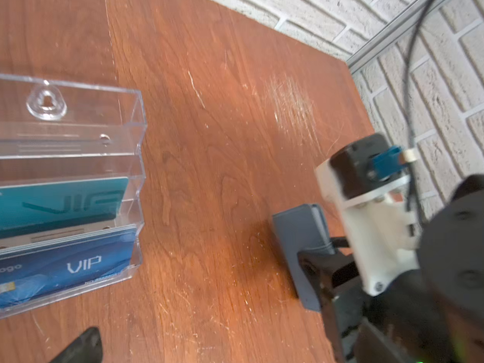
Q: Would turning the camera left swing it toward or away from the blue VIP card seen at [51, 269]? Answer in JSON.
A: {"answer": "toward"}
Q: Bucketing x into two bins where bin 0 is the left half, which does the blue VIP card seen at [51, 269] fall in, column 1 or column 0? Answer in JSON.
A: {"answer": "column 0"}
